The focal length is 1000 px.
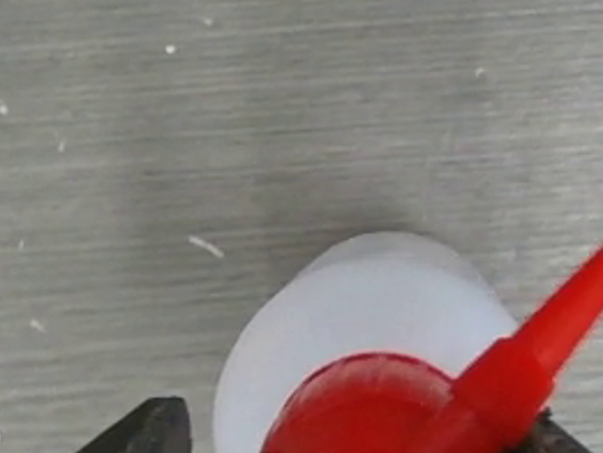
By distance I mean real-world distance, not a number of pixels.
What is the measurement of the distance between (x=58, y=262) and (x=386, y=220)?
86 millimetres

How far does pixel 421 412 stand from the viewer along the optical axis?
133 millimetres

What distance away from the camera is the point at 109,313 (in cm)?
26.5

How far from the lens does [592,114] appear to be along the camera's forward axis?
0.263m

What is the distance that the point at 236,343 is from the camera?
0.266 m

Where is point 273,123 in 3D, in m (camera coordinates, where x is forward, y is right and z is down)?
(0.261, -0.007, -0.026)

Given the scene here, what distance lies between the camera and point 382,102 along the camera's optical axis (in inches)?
10.29

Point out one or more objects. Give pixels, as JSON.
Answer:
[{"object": "white squeeze bottle", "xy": [370, 329]}]

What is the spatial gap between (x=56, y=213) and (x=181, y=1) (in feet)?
0.206

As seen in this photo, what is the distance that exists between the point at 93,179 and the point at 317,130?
59 millimetres

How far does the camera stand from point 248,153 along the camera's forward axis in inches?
10.31

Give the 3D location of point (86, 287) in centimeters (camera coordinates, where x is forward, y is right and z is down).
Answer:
(26.4, -5.6, 1.6)

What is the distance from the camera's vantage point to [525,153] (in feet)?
0.864

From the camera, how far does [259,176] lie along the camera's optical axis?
0.262m

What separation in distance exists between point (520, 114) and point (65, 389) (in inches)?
5.53
